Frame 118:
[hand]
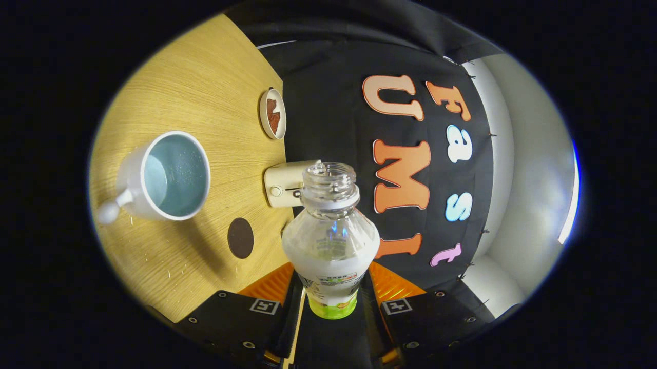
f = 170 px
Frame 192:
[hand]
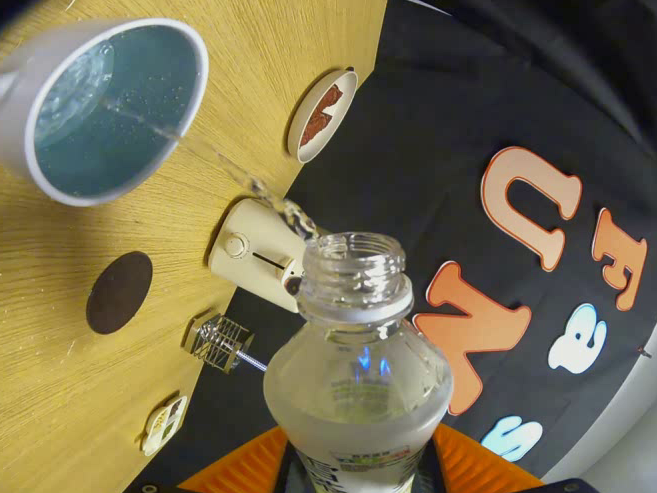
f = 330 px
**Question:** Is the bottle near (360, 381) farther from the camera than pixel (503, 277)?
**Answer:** no

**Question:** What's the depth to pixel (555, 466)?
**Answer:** around 797 mm

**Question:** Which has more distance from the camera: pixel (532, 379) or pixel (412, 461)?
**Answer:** pixel (532, 379)

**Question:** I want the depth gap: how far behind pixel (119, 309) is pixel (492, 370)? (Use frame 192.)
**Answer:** around 424 mm

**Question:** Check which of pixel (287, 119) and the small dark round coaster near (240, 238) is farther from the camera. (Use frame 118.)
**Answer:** pixel (287, 119)

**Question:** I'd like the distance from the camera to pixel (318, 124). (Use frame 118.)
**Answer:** around 704 mm

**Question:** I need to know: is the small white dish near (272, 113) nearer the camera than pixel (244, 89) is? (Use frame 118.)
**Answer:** no

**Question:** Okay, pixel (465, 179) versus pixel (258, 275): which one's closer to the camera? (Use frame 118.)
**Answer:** pixel (258, 275)

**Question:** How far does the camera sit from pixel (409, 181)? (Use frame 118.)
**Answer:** around 736 mm

